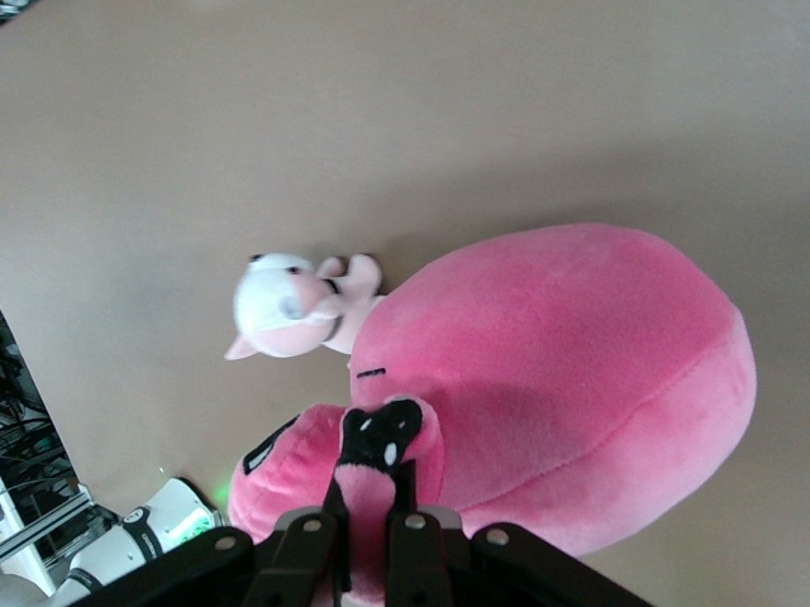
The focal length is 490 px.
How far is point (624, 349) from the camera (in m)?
0.185
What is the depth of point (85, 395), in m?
1.272
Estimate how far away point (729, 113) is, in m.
0.373
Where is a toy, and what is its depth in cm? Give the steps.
Position in the image: (561, 373)
Edge pixels: (237, 469), (750, 345)
Size in the image = √((750 - 237)² + (469 - 345)²) = 528 px
True size ≈ 21.1 cm
Depth = focal length × true size / size in the image = 490 × 21.1 / 528 = 19.6 cm
